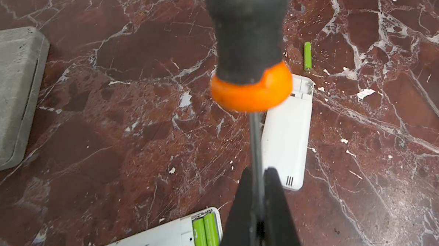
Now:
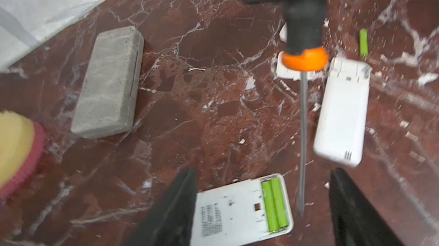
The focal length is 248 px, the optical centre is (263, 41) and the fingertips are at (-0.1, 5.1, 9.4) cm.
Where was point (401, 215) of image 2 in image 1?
[340, 240]
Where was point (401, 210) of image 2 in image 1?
[340, 235]
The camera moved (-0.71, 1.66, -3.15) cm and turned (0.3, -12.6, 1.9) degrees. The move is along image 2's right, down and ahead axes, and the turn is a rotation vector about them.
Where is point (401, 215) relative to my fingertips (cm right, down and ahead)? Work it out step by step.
Match in image 1: (340, 240)
Lens distortion: small
Without the rotation = (340, 240) rotated by (-0.3, 12.6, -1.9) degrees = (414, 259)
Disparity in y = 259 - 215 = 44 px
Pixels from centre = 259 - 41 = 218 px
Depth = (focal length * move down - pixels from centre * move ahead) / disparity = (248 * 1.66 - 218 * (-3.15)) / 44 = (411.68 - (-686.7)) / 44 = 1098.38 / 44 = 25.0 cm
Right of the camera: about 14.0 cm
Down from the camera: about 16.5 cm
Offset = (right, down, depth) - fingertips = (14.0, 16.5, 25.0) - (-0.1, 5.1, 9.4) = (14.1, 11.4, 15.6) cm
If I closed now, would that point be between the fingertips? no
